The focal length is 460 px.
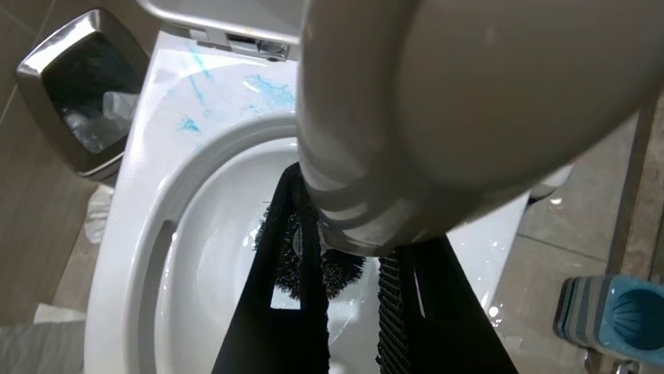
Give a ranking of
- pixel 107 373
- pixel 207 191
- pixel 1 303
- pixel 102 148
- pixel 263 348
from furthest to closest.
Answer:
pixel 1 303 > pixel 102 148 > pixel 207 191 > pixel 107 373 > pixel 263 348

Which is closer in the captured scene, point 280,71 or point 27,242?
point 280,71

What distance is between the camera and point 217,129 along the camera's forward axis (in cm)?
46.2

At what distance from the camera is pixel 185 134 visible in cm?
46.3

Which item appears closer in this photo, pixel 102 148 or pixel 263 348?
pixel 263 348

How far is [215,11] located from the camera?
0.420 m

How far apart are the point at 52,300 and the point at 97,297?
1.861ft

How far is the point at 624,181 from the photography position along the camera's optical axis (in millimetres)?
835

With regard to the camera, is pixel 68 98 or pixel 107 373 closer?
pixel 107 373

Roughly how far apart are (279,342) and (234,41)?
16.78 inches

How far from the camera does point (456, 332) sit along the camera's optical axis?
83 millimetres

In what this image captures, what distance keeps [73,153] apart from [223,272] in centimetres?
26.7

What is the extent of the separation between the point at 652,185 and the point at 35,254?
1.077 meters

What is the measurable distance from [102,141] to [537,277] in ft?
2.421

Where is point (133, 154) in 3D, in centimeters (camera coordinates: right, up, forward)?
(-20.5, 3.4, 46.2)

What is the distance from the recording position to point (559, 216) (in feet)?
2.724

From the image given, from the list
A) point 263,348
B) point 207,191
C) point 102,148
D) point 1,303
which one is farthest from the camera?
point 1,303

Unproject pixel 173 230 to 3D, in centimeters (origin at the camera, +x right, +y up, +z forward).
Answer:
(-18.0, -4.9, 50.9)

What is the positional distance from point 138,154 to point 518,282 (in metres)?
0.658

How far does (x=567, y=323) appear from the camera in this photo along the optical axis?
0.728m

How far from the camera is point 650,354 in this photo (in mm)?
620

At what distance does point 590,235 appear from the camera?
2.687 ft

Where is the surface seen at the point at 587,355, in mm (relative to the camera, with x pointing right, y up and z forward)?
(423, -279, 777)
